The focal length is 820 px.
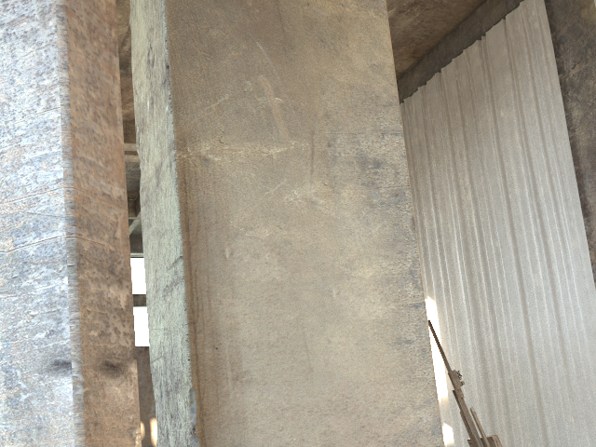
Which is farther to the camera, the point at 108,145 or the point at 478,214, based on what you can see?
the point at 478,214

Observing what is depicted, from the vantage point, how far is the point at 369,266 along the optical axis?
3546 mm

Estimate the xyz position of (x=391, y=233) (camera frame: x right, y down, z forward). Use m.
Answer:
(0.41, 0.05, 3.64)

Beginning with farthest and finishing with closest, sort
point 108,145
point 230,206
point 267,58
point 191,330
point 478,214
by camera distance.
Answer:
point 478,214
point 267,58
point 230,206
point 191,330
point 108,145

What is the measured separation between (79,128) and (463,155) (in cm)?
1390

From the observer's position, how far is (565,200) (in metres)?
13.3

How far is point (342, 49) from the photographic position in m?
3.83

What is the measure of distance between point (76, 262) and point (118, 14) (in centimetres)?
1305

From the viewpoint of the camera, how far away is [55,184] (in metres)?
2.34

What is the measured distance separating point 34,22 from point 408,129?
50.6 ft

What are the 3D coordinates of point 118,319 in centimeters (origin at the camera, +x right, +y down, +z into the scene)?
(-54, 29, 242)

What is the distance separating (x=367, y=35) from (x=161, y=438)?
2055 millimetres

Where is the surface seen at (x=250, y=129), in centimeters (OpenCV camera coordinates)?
(-21, -39, 351)

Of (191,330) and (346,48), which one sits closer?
(191,330)

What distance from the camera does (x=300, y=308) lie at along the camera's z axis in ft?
11.0

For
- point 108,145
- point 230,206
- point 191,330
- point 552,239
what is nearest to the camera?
point 108,145

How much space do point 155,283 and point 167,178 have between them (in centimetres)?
49

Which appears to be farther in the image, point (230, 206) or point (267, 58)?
point (267, 58)

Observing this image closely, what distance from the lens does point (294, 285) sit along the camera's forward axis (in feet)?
11.1

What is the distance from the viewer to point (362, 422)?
3.32 m

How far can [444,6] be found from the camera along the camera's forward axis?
1564 cm

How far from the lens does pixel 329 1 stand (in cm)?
388

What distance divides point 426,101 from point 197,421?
575 inches
